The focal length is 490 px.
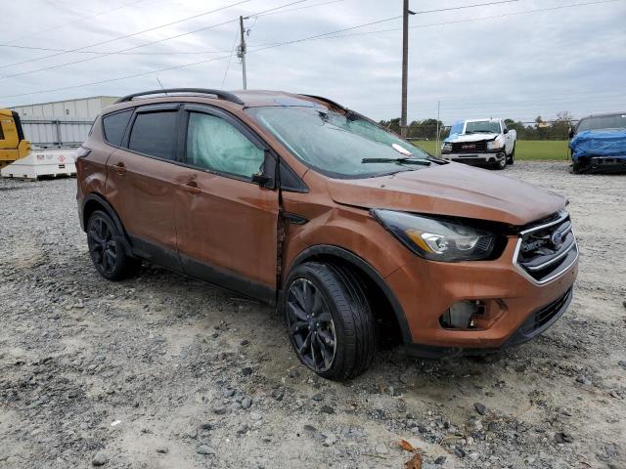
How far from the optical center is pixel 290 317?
3.14 metres

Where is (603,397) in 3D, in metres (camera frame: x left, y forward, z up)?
(-1.68, 2.84, -0.94)

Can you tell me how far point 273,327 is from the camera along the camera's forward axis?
3828 millimetres

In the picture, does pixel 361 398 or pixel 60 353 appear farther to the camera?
pixel 60 353

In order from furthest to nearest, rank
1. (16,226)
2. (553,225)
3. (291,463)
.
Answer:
(16,226)
(553,225)
(291,463)

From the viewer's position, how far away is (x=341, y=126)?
12.4 feet

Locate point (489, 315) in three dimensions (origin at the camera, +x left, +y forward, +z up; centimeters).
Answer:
(-92, 255, -42)

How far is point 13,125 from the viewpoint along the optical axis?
15742 mm

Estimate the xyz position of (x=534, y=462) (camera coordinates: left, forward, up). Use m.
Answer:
(-1.05, 2.32, -1.08)

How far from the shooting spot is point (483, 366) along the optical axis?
3189mm

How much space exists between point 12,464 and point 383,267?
2.07m

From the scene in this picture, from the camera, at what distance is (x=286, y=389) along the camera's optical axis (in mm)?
2984

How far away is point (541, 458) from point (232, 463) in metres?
1.48

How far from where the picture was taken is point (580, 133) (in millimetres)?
15500

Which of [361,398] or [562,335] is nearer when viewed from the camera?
[361,398]

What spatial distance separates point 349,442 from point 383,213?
1.20 m

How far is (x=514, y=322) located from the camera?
2.55 metres

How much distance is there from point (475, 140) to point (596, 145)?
3.76 meters

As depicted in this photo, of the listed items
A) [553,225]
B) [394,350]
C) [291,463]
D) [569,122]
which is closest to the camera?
[291,463]

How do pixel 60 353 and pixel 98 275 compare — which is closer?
pixel 60 353

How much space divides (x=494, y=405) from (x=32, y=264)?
5.18 meters

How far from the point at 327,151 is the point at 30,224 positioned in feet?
22.9

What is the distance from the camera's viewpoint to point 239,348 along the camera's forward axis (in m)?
3.52
